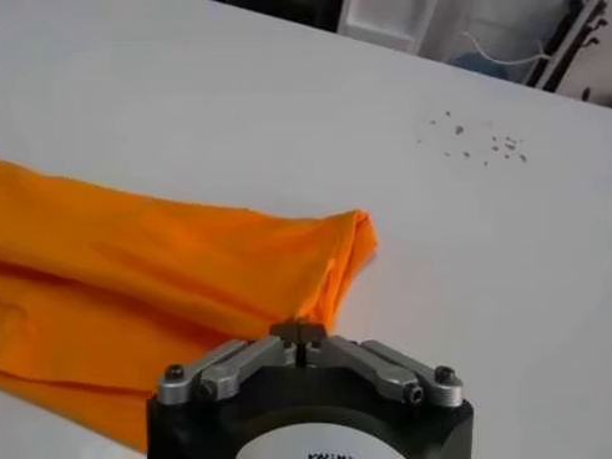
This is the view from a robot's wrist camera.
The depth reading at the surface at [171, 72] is 45.0 cm.
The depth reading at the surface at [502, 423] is 25.4 cm.
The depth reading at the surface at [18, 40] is 44.8 cm.
